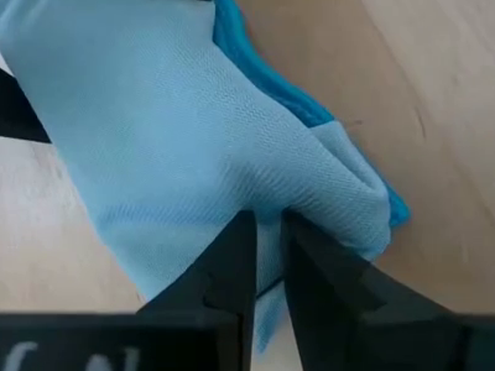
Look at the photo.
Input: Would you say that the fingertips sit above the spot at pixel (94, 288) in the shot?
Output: Yes.
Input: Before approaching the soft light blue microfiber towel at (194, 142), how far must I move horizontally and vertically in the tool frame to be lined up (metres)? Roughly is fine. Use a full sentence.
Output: Aligning the claw with the soft light blue microfiber towel at (194, 142) in the gripper's frame takes 0.02 m left and 0.02 m up.
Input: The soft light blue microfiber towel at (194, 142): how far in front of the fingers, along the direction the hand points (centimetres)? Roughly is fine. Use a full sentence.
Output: To be level with the soft light blue microfiber towel at (194, 142), the gripper must still advance 2 cm.
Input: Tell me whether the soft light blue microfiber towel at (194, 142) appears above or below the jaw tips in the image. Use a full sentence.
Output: The soft light blue microfiber towel at (194, 142) appears above the jaw tips in the image.
